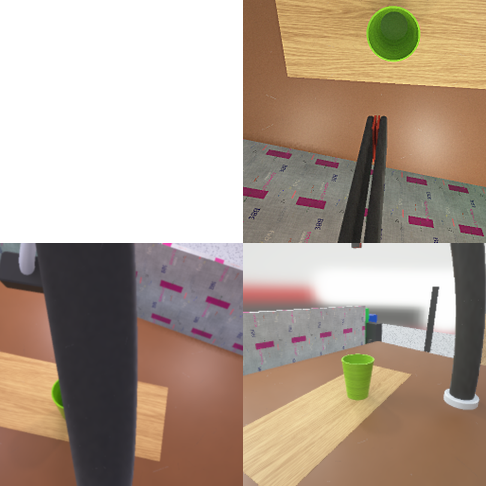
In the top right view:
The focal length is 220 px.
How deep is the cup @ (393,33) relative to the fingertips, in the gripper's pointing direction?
Around 15.0 in forward.

